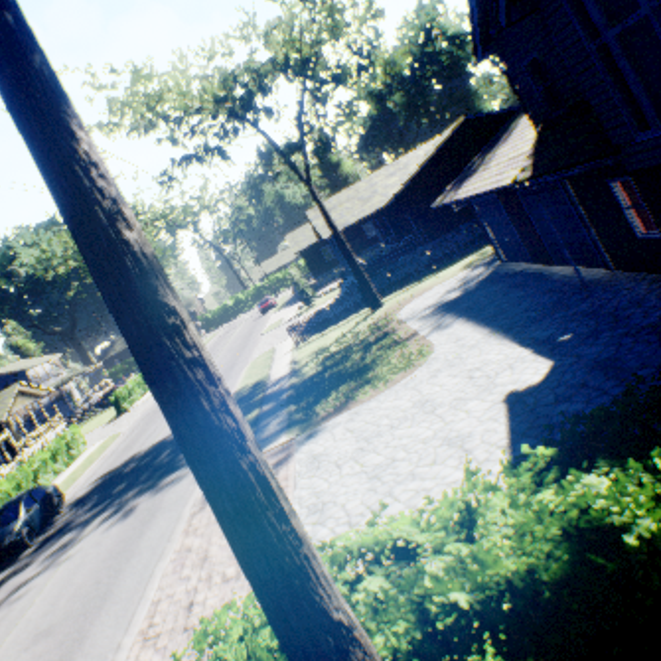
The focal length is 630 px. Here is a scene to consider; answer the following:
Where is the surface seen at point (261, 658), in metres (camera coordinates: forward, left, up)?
(5.01, 0.57, -2.55)

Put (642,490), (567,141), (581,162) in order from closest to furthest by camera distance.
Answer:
(642,490)
(581,162)
(567,141)

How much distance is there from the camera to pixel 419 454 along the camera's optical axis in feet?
43.0

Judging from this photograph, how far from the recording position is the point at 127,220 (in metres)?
4.36

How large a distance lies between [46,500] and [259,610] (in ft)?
72.6

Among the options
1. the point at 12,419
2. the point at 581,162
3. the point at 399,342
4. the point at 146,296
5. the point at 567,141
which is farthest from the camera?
the point at 12,419

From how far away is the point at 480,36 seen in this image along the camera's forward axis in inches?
665

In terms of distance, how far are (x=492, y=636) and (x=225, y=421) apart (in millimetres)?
2548

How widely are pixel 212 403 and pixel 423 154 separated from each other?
4059cm

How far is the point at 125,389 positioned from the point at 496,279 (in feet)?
119

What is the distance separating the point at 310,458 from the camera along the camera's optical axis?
53.1ft

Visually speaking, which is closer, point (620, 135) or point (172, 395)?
point (172, 395)

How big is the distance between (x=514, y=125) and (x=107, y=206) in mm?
24035

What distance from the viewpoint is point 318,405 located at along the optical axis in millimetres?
20841

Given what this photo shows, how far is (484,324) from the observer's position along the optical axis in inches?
786

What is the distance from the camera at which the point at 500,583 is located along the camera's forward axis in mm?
4881

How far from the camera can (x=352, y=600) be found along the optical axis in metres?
5.38

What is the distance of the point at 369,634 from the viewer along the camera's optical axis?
4.97 meters

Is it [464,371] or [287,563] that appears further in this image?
[464,371]

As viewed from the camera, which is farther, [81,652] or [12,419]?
[12,419]

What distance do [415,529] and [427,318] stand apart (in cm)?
1942

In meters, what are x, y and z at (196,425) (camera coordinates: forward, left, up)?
(4.34, 0.95, -0.66)

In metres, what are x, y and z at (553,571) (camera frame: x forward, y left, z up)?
(4.97, -1.58, -1.75)
